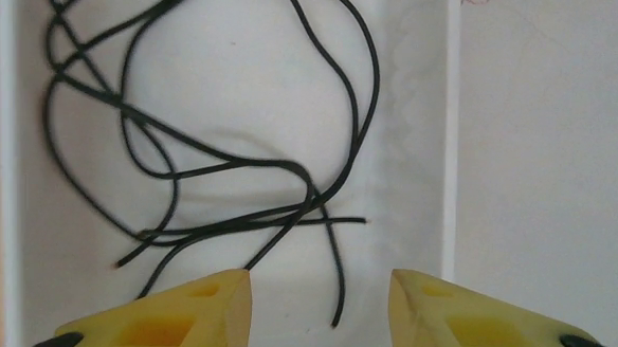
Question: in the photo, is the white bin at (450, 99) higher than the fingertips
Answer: yes

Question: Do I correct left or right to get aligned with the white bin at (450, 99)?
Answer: right

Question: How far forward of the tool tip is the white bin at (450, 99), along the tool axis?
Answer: approx. 0.086 m

